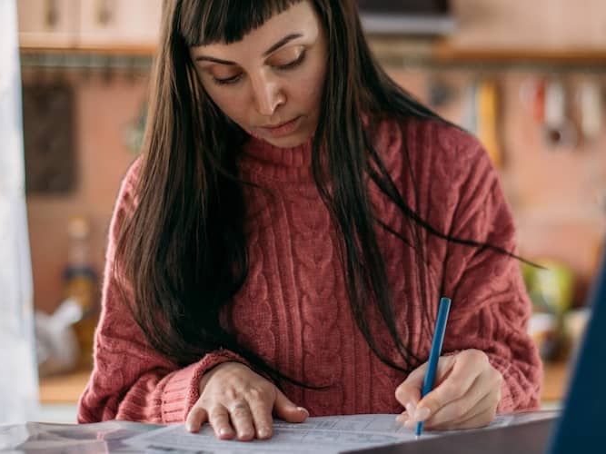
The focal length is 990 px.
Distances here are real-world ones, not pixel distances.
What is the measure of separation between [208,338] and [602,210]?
201 centimetres

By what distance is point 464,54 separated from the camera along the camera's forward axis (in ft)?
8.50

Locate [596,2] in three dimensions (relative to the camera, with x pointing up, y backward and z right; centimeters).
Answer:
(58, -250, 76)

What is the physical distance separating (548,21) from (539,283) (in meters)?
0.73

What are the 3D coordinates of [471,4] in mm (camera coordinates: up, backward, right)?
(568, -2483, 429)

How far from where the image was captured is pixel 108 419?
107 cm

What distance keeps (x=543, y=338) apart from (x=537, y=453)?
1.90 m

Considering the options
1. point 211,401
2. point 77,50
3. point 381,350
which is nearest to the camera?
point 211,401

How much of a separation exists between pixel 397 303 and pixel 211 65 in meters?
0.34

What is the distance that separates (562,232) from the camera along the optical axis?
9.25 feet

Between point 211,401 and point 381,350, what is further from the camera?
point 381,350

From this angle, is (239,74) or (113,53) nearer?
(239,74)

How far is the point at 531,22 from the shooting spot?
8.19 ft

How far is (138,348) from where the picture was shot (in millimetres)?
1077

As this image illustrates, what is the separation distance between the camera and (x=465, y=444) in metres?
0.77

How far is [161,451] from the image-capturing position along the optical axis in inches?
32.2

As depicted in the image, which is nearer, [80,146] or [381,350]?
[381,350]

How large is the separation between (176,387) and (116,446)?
0.61ft

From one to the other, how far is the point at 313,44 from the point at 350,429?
40 cm

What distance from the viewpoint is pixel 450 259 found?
3.72 feet

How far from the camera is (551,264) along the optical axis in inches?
109

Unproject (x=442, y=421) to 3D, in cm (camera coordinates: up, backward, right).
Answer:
(-17, -85, 12)

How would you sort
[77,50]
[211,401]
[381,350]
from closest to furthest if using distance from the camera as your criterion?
[211,401]
[381,350]
[77,50]
